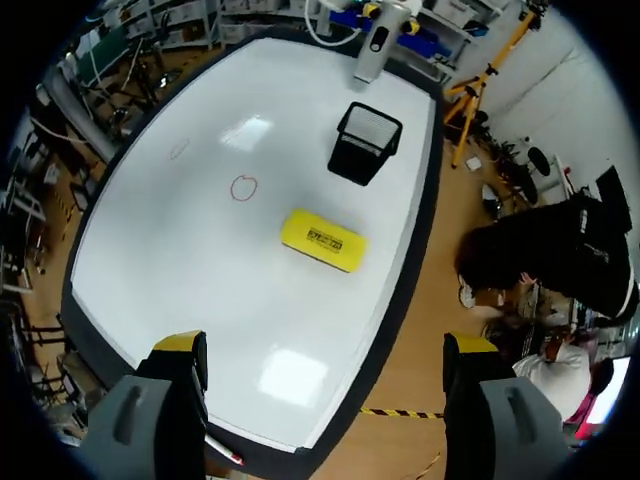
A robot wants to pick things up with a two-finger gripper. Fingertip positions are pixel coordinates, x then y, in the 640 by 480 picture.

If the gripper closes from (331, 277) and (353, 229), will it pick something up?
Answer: Yes

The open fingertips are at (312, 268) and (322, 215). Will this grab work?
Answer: Yes

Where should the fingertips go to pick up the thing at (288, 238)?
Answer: [[311, 267], [331, 220]]

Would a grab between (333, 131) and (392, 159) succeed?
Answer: Yes

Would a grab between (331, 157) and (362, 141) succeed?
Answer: Yes

